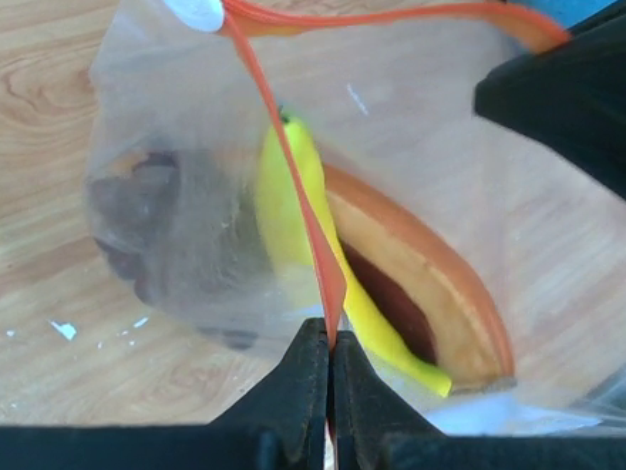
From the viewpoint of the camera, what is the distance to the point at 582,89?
0.512 feet

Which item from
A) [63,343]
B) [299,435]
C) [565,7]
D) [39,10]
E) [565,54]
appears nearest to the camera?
[299,435]

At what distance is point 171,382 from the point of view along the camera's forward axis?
339 millimetres

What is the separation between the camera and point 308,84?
403mm

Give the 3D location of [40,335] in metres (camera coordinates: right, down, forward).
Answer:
(-0.156, 0.058, 0.318)

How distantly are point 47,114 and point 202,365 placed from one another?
177mm

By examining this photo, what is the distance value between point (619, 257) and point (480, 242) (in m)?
0.154

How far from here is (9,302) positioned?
316 mm

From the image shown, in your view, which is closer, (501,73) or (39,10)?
(501,73)

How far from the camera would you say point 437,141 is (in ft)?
1.430

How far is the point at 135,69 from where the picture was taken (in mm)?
352

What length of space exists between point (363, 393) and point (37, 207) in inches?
11.49

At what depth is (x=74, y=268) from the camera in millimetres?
331

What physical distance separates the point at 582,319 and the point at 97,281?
383 millimetres

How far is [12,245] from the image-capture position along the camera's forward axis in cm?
32.1

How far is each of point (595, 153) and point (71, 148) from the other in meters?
0.291

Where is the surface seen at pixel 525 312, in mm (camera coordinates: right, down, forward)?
(172, 63, 441)

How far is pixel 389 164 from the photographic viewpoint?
0.418 meters

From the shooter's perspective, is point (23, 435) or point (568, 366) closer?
point (23, 435)

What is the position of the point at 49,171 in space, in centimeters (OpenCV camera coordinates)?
(-15.6, -3.7, 33.5)

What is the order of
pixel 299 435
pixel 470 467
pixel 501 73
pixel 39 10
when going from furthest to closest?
pixel 39 10
pixel 501 73
pixel 299 435
pixel 470 467

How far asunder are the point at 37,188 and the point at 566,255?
0.403 metres

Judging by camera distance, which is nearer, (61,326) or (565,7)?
(61,326)
